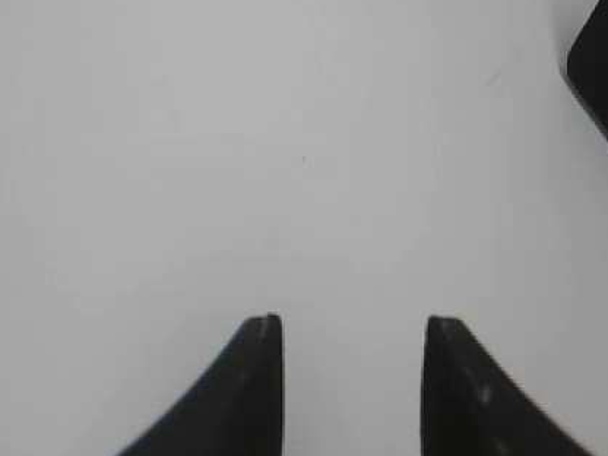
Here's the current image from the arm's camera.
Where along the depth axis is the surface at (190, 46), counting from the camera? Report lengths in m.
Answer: 0.515
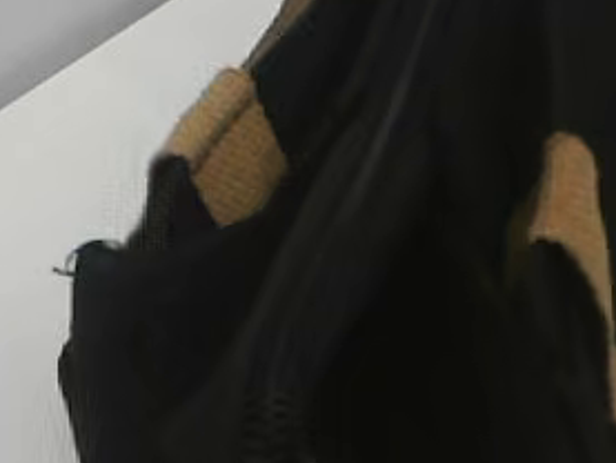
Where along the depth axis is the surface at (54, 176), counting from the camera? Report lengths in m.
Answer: 0.437
